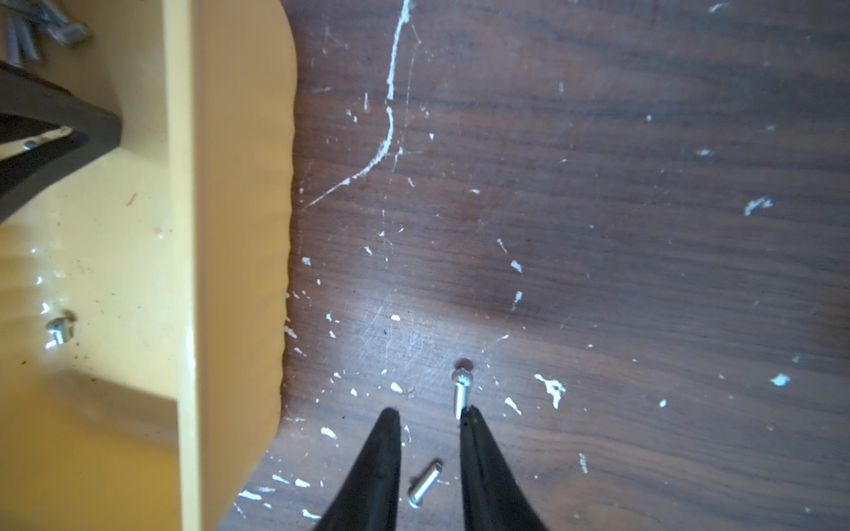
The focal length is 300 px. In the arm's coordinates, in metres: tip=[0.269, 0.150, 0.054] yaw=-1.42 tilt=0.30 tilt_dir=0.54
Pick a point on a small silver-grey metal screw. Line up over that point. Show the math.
Small silver-grey metal screw: at (420, 487)
Where the gripper would land: (438, 354)
Gap right in the image ≈ -0.008 m
Gap up in the image ≈ -0.072 m
Image right, in the arm's axes = (cos(yaw), sin(yaw)) = (cos(-1.42), sin(-1.42)) = (0.150, -0.989)
Image up, in the arm's axes = (-sin(yaw), cos(yaw)) = (0.989, 0.150)
Move = gap right * image right + gap up * image up = -0.008 * (0.150, -0.989) + (-0.072) * (0.989, 0.150) = (-0.072, -0.003) m
New position = tip + move = (0.269, 0.150) + (-0.072, -0.003) = (0.197, 0.147) m
Distance to move = sqrt((-0.072)^2 + (-0.003)^2) = 0.072 m
Lined up before the move (within 0.02 m)? 0.072 >= 0.02, so no
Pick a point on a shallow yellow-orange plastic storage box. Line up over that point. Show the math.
Shallow yellow-orange plastic storage box: at (148, 248)
Where the gripper would land: (438, 354)
Gap right in the image ≈ -0.143 m
Gap up in the image ≈ 0.045 m
Image right, in the arm's axes = (cos(yaw), sin(yaw)) = (cos(-1.42), sin(-1.42)) = (0.150, -0.989)
Image up, in the arm's axes = (-sin(yaw), cos(yaw)) = (0.989, 0.150)
Move = gap right * image right + gap up * image up = -0.143 * (0.150, -0.989) + 0.045 * (0.989, 0.150) = (0.023, 0.148) m
New position = tip + move = (0.269, 0.150) + (0.023, 0.148) = (0.292, 0.298) m
Distance to move = sqrt(0.023^2 + 0.148^2) = 0.150 m
Lined up before the move (within 0.02 m)? 0.150 >= 0.02, so no
